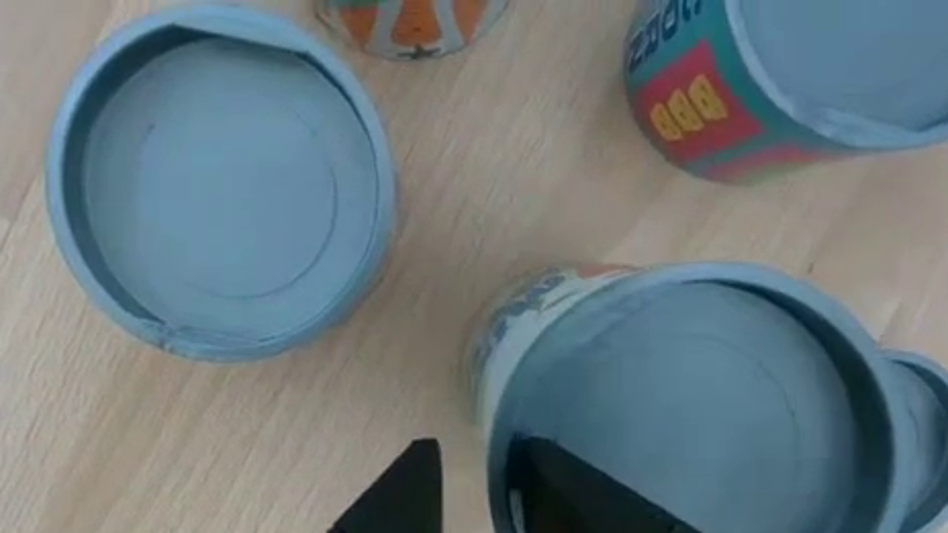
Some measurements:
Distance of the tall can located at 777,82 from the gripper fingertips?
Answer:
The gap is 9cm.
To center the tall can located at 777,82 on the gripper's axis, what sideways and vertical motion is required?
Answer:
Move the gripper 6cm to the right and 6cm up.
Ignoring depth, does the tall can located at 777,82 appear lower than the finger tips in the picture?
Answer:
No.
